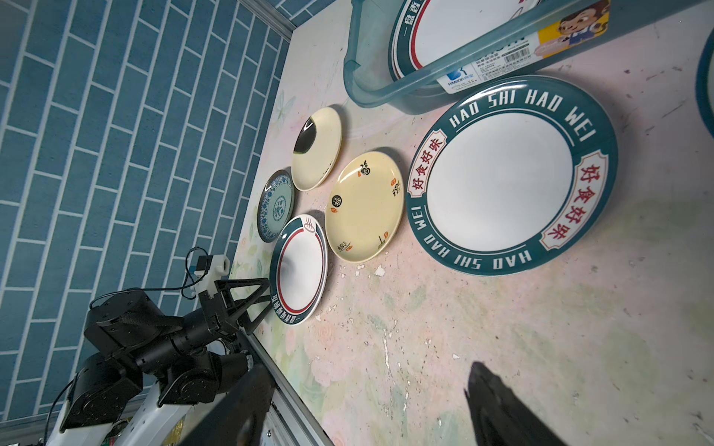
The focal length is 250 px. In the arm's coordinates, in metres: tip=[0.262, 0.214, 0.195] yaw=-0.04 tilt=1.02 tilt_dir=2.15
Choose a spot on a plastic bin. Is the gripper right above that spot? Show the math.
Plastic bin: at (417, 95)
Going straight down, the gripper lands at: (504, 342)
Gap right in the picture ≈ -0.036 m
Gap up in the picture ≈ 0.239 m
Picture right, in the arm's axes = (cos(yaw), sin(yaw)) = (cos(-0.04), sin(-0.04)) = (0.999, -0.040)
Picture up, in the arm's axes = (-sin(yaw), cos(yaw)) = (0.040, 0.999)
Move = gap right × picture right + gap up × picture up = -0.036 × (0.999, -0.040) + 0.239 × (0.040, 0.999) = (-0.026, 0.240) m
New position = tip + move = (0.262, 0.214) + (-0.026, 0.240) = (0.236, 0.454) m
Length of the move = √((-0.026)² + 0.240²) = 0.241 m
Lined up (within 0.02 m)? 0.241 ≥ 0.02, so no
